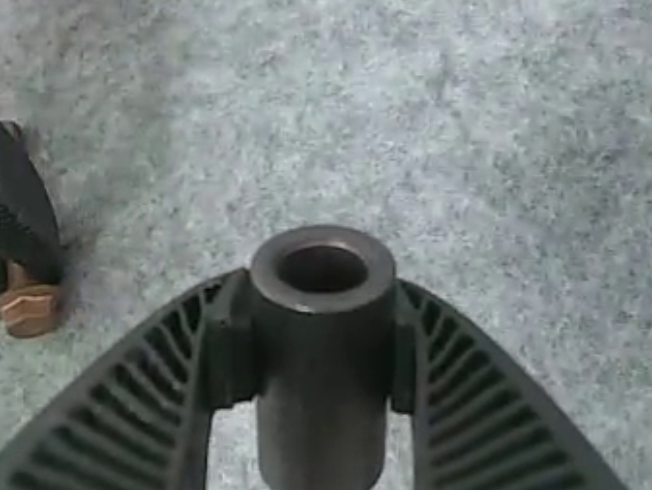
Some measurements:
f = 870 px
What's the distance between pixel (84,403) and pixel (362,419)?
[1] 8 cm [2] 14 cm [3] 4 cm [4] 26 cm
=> [3] 4 cm
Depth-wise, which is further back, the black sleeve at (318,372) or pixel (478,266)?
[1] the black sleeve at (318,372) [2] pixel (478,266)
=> [2] pixel (478,266)
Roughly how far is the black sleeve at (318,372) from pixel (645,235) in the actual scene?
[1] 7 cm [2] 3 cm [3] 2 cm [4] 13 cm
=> [4] 13 cm
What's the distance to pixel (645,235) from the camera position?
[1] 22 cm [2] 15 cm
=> [1] 22 cm
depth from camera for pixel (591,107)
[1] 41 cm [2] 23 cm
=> [2] 23 cm
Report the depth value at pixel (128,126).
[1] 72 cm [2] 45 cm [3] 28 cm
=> [3] 28 cm
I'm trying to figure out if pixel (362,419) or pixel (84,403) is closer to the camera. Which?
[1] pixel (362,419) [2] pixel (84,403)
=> [2] pixel (84,403)
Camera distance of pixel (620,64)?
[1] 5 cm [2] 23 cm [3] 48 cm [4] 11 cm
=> [2] 23 cm
